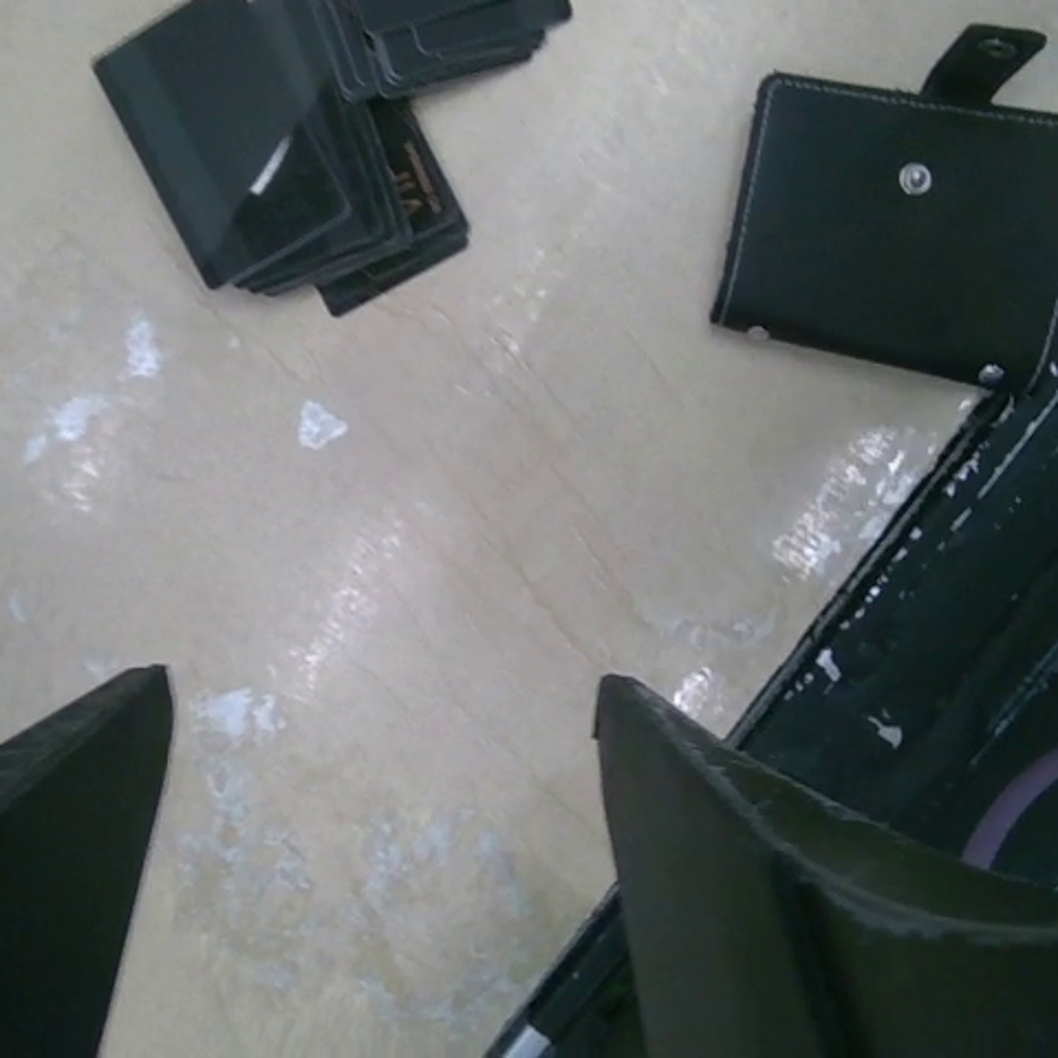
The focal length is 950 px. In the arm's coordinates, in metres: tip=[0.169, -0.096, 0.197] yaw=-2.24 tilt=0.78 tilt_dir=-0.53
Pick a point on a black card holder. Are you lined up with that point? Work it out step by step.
Black card holder: pixel (913, 208)
Going straight down, the gripper lands at: (476, 570)
Error right in the image: about 0.136 m
Error up in the image: about 0.117 m
Image right, in the arm's axes = (cos(yaw), sin(yaw)) = (cos(-2.24), sin(-2.24)) = (-0.620, -0.784)
Image up, in the arm's axes = (-sin(yaw), cos(yaw)) = (0.784, -0.620)
Move = error right * image right + error up * image up = 0.136 * (-0.620, -0.784) + 0.117 * (0.784, -0.620) = (0.007, -0.179) m
Target = tip + move = (0.169, -0.096) + (0.007, -0.179) = (0.176, -0.275) m
Distance to move = sqrt(0.007^2 + (-0.179)^2) = 0.179 m
Lined up (within 0.02 m)? 0.179 >= 0.02, so no
